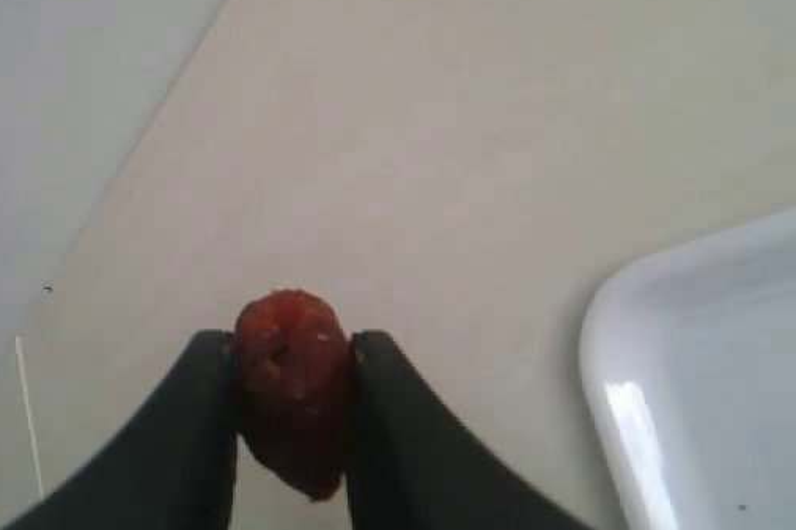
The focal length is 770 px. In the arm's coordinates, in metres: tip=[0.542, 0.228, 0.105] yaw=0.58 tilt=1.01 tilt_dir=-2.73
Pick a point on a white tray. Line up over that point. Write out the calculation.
White tray: pixel (689, 332)
Going straight down, the gripper lands at: (714, 257)
Offset right in the picture ≈ -0.005 m
Offset up in the picture ≈ -0.022 m
Picture right, in the arm's axes = (cos(yaw), sin(yaw)) = (cos(0.58), sin(0.58)) = (0.836, 0.548)
Picture up, in the arm's axes = (-sin(yaw), cos(yaw)) = (-0.548, 0.836)
Move = offset right · picture right + offset up · picture up = -0.005 · (0.836, 0.548) + (-0.022) · (-0.548, 0.836) = (0.008, -0.021) m
New position = tip + move = (0.542, 0.228) + (0.008, -0.021) = (0.550, 0.207) m
Distance to move = √(0.008² + (-0.021)²) = 0.022 m
Lined up already (within 0.02 m)? 0.022 ≥ 0.02, so no
